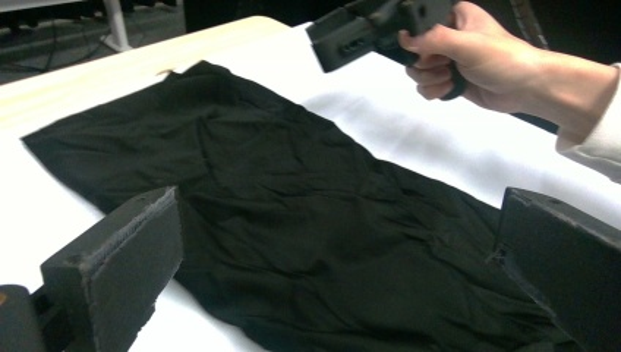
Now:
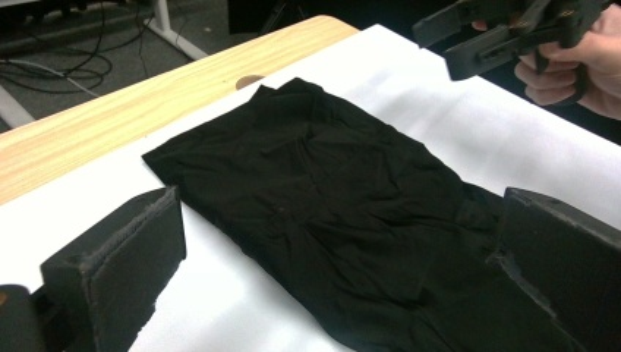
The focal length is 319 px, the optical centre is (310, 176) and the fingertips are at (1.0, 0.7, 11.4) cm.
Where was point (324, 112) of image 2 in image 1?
[231, 94]
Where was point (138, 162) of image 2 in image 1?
[20, 145]
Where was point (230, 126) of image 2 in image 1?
[129, 109]
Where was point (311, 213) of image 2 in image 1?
[196, 186]
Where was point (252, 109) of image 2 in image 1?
[155, 92]
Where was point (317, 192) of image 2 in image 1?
[205, 166]
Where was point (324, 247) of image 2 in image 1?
[206, 219]
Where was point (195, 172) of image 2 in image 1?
[79, 152]
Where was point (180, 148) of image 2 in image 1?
[67, 130]
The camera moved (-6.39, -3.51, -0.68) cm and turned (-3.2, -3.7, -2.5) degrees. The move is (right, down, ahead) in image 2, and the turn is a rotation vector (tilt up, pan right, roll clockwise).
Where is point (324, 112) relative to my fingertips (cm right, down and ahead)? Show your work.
Match in image 1: (231, 94)
Lens distortion: small
Corrected for the turn = (231, 94) rotated by (3.2, 3.7, 2.5) degrees = (255, 73)
Shift in x = 255 - 324 = -69 px
Pixels from centre = 255 - 310 = -55 px
Depth = (focal length * move right - pixels from centre * move ahead) / shift = (319 * (-6.39) - (-55) * (-0.68)) / (-69) = (-2038.41 - 37.4) / (-69) = -2075.81 / (-69) = 30.1 cm
Right of the camera = (x - centre x) * depth / focal length = (324 - 310) * 30.1 / 319 = 1.3 cm
Down from the camera = (y - centre y) * depth / focal length = (112 - 176) * 30.1 / 319 = -6.0 cm
From the fingertips = (right, down, depth) - fingertips = (1.3, -6.0, 30.1) - (1.0, 0.7, 11.4) = (0.3, -6.7, 18.7) cm
Would closing now pinch that exact spot? no
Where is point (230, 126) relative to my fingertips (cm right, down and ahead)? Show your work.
Match in image 1: (129, 109)
Lens distortion: small
Corrected for the turn = (129, 109) rotated by (3.2, 3.7, 2.5) degrees = (156, 85)
Shift in x = 156 - 230 = -74 px
Pixels from centre = 156 - 310 = -154 px
Depth = (focal length * move right - pixels from centre * move ahead) / shift = (319 * (-6.39) - (-154) * (-0.68)) / (-74) = (-2038.41 - 104.72) / (-74) = -2143.13 / (-74) = 29.0 cm
Right of the camera = (x - centre x) * depth / focal length = (230 - 310) * 29.0 / 319 = -7.3 cm
Down from the camera = (y - centre y) * depth / focal length = (126 - 176) * 29.0 / 319 = -4.5 cm
From the fingertips = (right, down, depth) - fingertips = (-7.3, -4.5, 29.0) - (1.0, 0.7, 11.4) = (-8.3, -5.2, 17.6) cm
Would closing now pinch that exact spot? no
